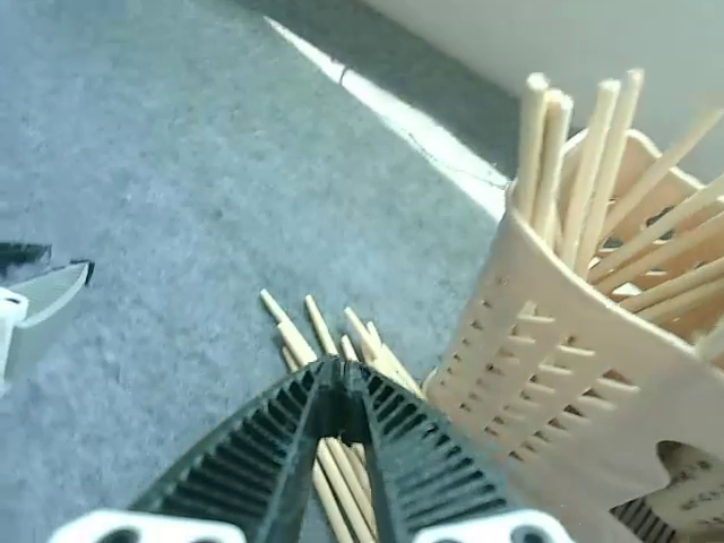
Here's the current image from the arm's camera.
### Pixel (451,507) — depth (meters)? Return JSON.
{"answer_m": 0.081}

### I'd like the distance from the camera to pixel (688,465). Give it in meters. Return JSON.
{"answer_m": 0.163}

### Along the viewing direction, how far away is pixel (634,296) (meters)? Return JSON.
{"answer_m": 0.201}

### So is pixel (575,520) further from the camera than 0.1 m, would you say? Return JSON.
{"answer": true}

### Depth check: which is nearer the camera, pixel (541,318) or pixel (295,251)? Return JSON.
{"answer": "pixel (541,318)"}

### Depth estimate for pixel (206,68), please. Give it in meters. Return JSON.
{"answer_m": 0.451}

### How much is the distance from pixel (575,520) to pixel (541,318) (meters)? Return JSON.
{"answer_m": 0.116}

